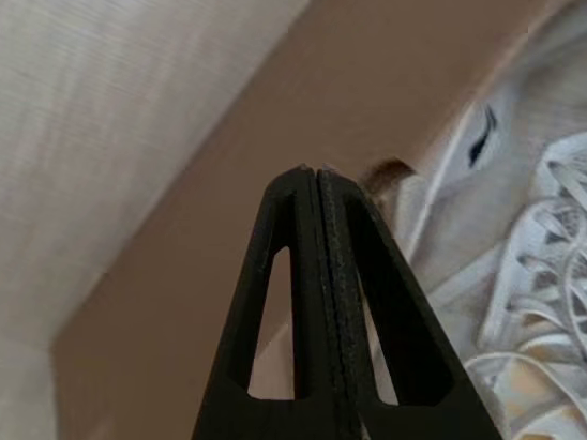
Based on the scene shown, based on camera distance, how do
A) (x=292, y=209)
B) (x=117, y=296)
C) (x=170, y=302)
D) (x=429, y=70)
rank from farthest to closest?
(x=117, y=296) → (x=170, y=302) → (x=429, y=70) → (x=292, y=209)

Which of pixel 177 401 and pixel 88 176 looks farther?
pixel 88 176

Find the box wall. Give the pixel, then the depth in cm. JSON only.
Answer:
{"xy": [231, 169], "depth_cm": 25.3}

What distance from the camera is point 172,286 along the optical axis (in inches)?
9.54

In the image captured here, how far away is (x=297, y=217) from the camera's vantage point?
113mm

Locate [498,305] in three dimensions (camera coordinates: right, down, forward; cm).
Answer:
(8.1, 3.4, 28.2)

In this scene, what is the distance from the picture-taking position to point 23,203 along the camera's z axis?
276 millimetres

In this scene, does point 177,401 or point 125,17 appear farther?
point 125,17

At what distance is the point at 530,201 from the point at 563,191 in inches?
0.55

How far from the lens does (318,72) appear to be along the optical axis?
0.238 metres

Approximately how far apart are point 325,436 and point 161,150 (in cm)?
22.1

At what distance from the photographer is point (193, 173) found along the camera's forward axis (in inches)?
11.12

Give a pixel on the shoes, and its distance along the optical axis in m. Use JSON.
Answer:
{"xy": [575, 203], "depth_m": 0.284}

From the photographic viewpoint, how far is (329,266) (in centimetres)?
10.3

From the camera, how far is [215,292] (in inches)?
8.48

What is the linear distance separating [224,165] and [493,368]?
133 mm

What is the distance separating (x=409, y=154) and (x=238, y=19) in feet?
0.394

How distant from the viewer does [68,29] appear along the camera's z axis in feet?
0.824

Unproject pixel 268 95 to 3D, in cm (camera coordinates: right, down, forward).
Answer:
(-1.0, -4.7, 26.3)
